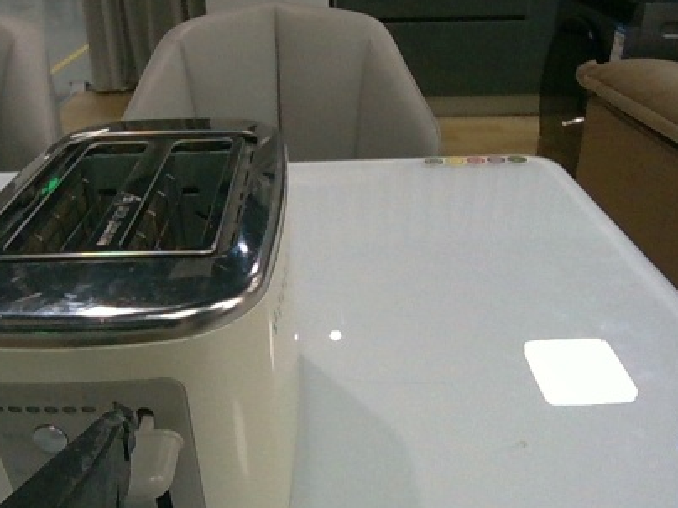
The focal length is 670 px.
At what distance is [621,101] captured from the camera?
1624 millimetres

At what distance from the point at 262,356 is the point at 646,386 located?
342 millimetres

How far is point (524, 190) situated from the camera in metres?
0.81

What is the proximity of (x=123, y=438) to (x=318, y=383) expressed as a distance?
0.42 meters

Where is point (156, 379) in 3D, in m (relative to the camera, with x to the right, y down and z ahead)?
(-0.072, 0.049, 0.260)

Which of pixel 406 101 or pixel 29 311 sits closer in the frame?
pixel 29 311

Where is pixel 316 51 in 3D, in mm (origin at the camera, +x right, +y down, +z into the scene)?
(-36, -319, 1052)

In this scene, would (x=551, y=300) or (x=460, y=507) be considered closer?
(x=460, y=507)

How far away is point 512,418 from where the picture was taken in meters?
0.47

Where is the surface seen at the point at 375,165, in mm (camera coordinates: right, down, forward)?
(47, -116, 875)

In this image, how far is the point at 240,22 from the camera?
1052mm

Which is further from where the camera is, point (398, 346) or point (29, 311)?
point (398, 346)

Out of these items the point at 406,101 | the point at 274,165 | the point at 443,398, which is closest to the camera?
the point at 274,165

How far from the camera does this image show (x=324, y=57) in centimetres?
105.1

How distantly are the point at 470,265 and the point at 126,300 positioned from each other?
0.45 m

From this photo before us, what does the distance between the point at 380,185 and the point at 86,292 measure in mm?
589

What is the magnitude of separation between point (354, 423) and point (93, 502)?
398mm

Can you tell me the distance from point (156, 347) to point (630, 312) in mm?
467

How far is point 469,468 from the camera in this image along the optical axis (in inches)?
17.13

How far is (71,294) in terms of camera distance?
0.26m

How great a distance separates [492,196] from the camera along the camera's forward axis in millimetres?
795

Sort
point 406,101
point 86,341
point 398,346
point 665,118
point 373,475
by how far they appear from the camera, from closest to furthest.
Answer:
point 86,341, point 373,475, point 398,346, point 406,101, point 665,118

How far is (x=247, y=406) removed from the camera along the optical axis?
29.2cm
